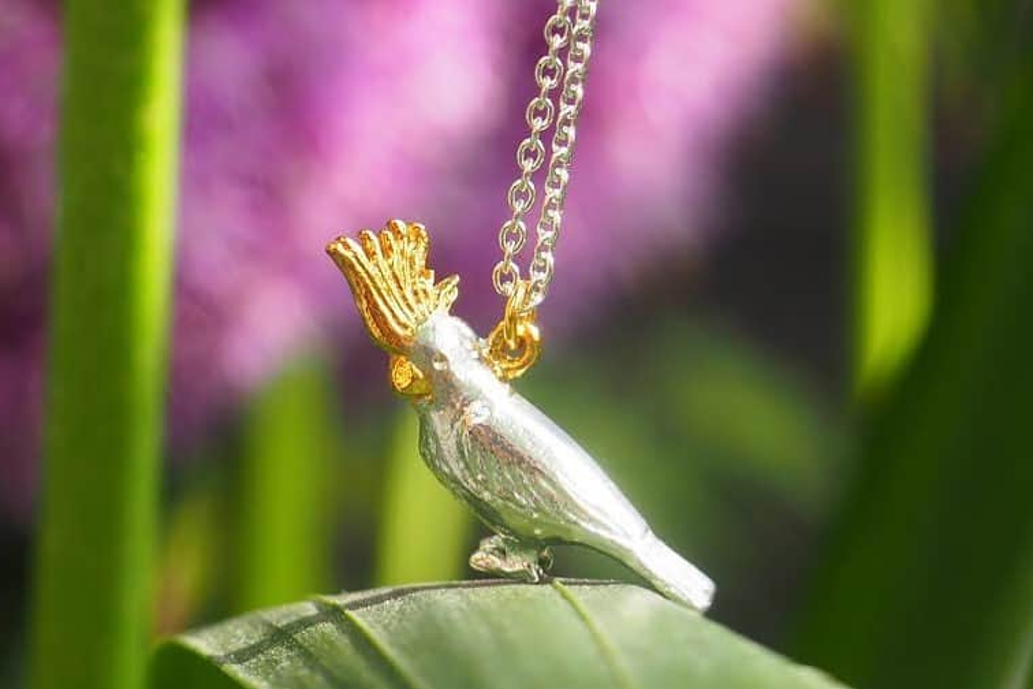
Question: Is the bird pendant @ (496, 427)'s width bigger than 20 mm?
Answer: no

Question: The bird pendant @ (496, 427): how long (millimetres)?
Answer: Probably 23 mm.

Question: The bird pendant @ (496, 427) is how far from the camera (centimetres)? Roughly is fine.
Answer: Its depth is about 12 cm.

